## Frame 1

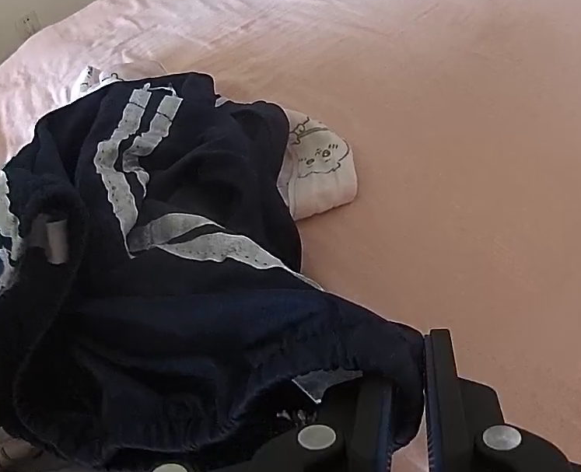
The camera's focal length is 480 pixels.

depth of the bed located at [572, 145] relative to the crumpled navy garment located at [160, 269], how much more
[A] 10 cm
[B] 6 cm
[B]
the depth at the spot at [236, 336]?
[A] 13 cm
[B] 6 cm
[A]
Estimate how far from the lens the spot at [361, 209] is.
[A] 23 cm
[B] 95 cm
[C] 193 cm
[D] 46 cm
[A]
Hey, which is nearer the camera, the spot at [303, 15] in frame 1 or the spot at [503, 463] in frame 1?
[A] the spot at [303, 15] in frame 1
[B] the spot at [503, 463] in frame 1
[B]
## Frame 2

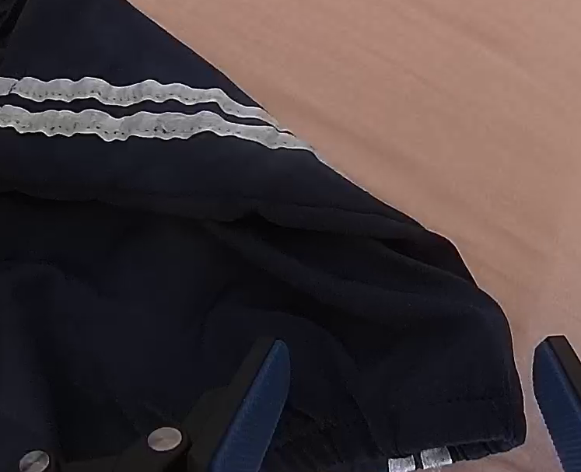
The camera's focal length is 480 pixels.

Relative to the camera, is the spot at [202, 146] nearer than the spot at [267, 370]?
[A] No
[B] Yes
[A]
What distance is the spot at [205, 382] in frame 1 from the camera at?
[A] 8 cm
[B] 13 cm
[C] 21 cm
[B]
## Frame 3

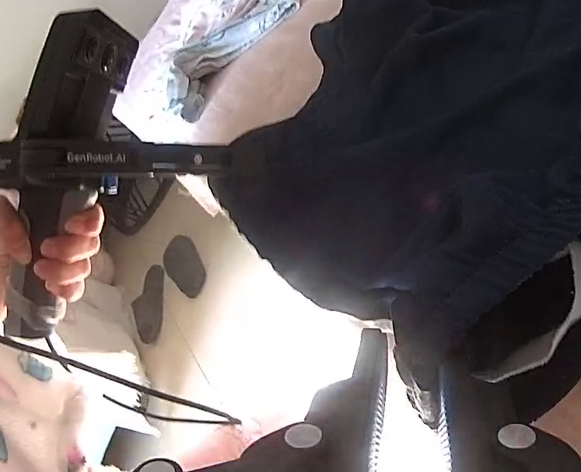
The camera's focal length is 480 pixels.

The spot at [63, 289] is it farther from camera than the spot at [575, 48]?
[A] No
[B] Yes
[B]
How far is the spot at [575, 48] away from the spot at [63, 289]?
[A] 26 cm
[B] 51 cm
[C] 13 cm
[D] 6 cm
[A]
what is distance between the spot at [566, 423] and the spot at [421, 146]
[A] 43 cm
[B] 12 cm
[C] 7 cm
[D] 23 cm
[B]
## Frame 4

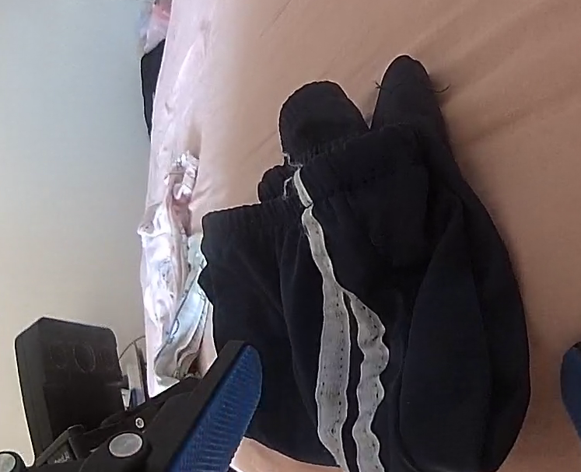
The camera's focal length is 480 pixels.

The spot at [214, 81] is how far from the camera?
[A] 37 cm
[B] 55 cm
[B]
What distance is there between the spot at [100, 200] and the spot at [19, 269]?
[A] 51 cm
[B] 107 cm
[A]
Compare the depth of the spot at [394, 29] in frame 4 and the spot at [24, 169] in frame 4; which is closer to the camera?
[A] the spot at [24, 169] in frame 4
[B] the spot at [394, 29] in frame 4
[B]
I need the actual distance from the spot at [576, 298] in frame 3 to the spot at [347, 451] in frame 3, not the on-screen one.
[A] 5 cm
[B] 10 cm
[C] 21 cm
[B]
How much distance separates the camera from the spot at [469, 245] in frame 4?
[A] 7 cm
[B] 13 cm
[B]
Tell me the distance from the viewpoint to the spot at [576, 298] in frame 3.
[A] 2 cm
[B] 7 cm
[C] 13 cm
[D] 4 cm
[C]
